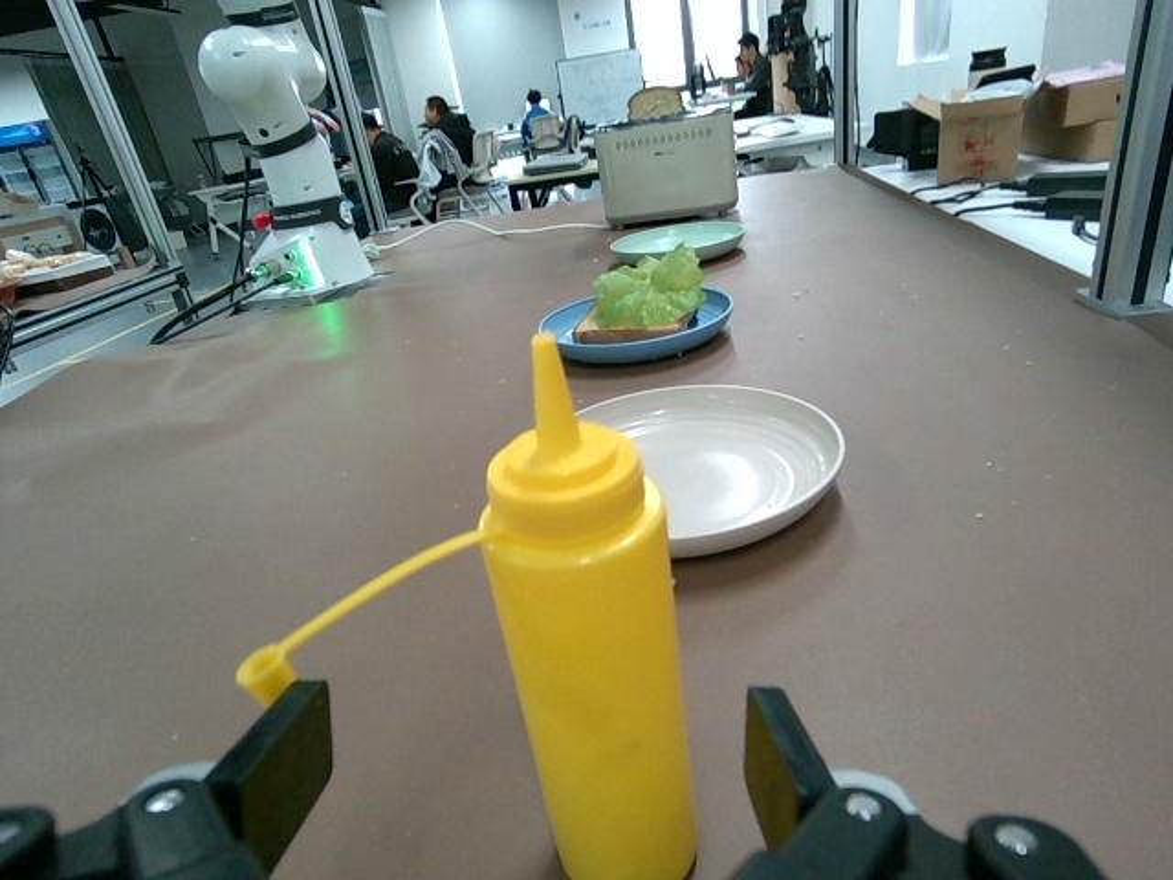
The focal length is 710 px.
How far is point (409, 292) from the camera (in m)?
1.09
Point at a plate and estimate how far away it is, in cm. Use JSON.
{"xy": [743, 459], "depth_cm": 45.2}
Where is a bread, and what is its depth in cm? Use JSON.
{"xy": [589, 334], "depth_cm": 70.7}
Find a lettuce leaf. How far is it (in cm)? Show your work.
Pixel: (657, 292)
Endpoints: (597, 313), (702, 274)
Apparent span = √((702 - 597)² + (313 - 274)²) = 112 px
True span ≈ 11.3 cm
Depth = focal length · true span / apparent span = 710 · 11.3 / 112 = 71.6 cm
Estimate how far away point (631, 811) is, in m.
0.20
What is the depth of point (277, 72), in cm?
102.9
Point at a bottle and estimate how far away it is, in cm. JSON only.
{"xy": [572, 521], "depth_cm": 15.9}
